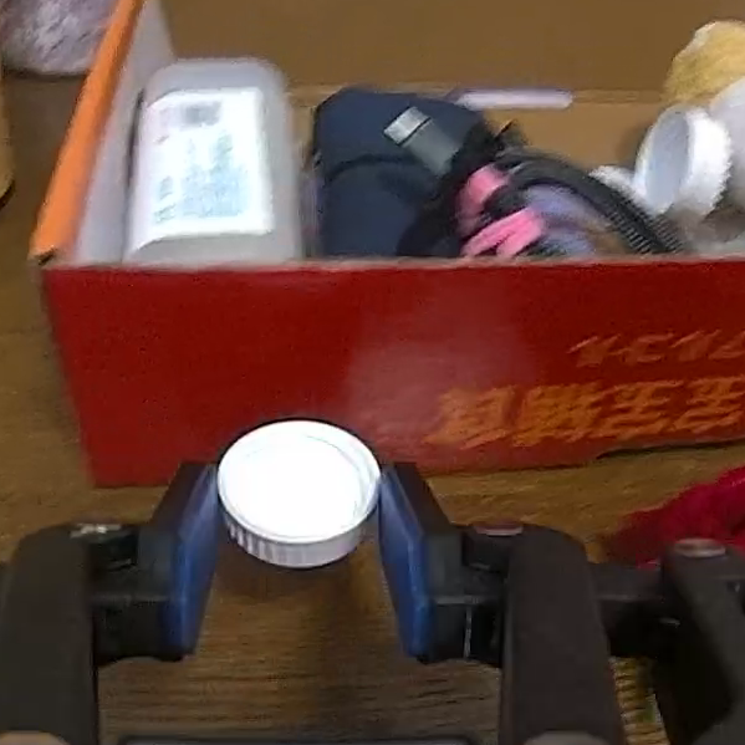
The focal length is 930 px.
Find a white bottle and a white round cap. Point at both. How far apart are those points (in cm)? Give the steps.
White bottle: pixel (207, 167), depth ≈ 22.5 cm
White round cap: pixel (297, 494), depth ≈ 15.8 cm
Difference across the image ≈ 6.8 cm
Depth difference = 22.5 - 15.8 = 6.7 cm
Distance = √(difference across the image² + depth difference²) = √(6.8² + 6.7²) = 9.5 cm
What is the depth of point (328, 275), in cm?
18.9
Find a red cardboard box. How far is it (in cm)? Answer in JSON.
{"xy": [560, 367], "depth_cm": 20.8}
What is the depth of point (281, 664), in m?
0.182
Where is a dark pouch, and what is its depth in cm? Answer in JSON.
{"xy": [383, 175], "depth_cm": 28.4}
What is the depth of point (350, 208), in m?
0.277
